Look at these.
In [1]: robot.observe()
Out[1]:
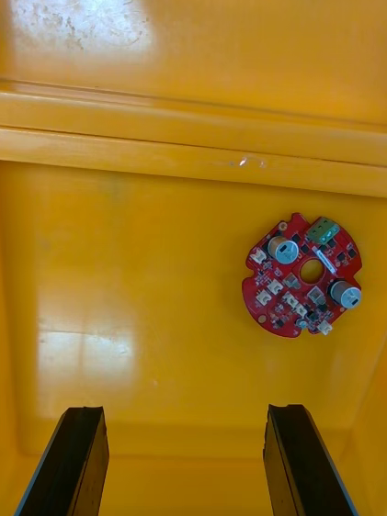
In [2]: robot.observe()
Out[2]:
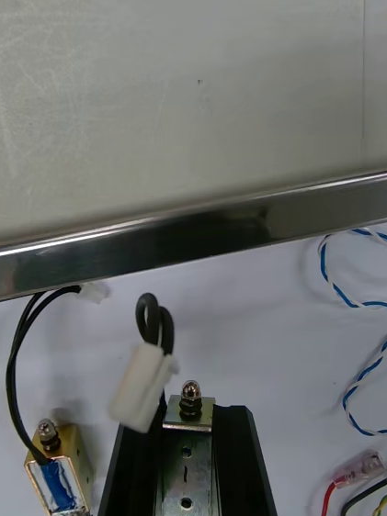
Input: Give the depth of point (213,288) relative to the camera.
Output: Looks like 11.7 cm.
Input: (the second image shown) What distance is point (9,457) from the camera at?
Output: About 13.5 cm.
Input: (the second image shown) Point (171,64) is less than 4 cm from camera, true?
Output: Nope
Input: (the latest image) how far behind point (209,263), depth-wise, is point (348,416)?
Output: Roughly 3.3 cm farther from the camera.
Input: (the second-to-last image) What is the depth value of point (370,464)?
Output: Depth: 31.1 cm.
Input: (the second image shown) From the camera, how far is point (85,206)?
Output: Approximately 10.4 cm.
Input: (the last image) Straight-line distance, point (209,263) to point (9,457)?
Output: Roughly 10.6 cm.
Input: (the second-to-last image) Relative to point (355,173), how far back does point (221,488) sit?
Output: Point (221,488) sits 14.9 cm further back.
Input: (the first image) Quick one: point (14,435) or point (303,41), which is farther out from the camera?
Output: Point (14,435) sits farther back.
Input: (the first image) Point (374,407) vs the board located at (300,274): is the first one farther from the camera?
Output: Yep
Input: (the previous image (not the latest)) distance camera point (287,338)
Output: Its depth is about 29.3 cm.
